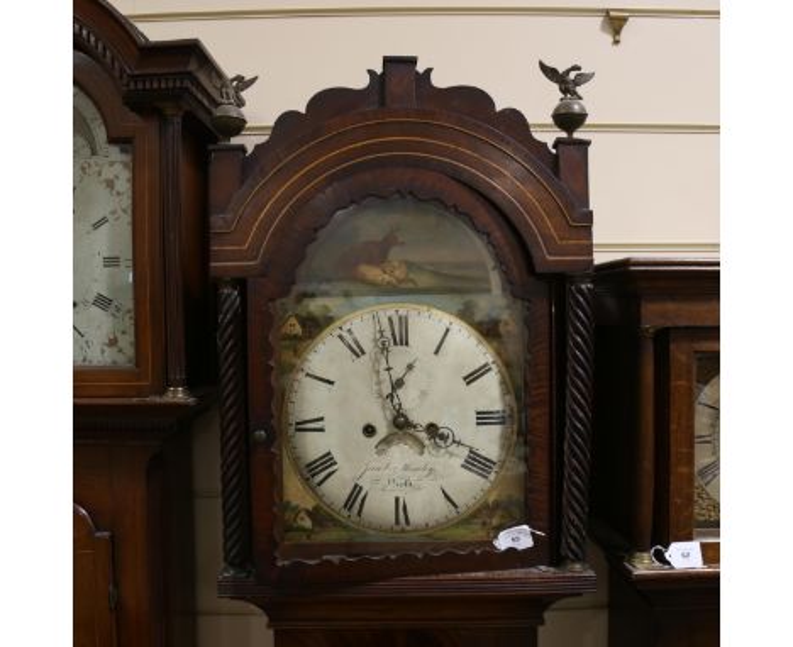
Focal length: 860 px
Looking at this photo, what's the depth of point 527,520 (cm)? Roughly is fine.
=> 114
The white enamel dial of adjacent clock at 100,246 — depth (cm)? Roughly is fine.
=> 121
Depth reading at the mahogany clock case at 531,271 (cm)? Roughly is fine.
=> 113
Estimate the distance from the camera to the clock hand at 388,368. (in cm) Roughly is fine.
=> 113
